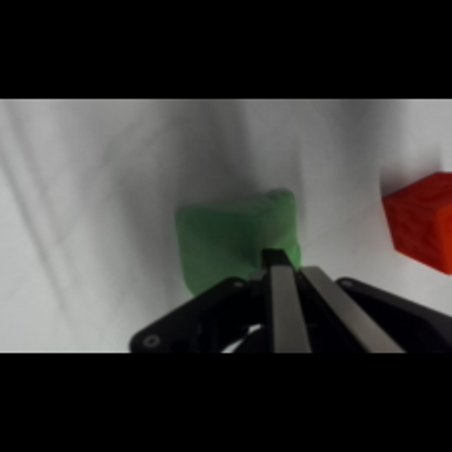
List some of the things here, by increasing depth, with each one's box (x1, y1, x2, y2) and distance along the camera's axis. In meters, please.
green block: [176, 190, 301, 297]; 0.179 m
red block: [383, 174, 452, 274]; 0.186 m

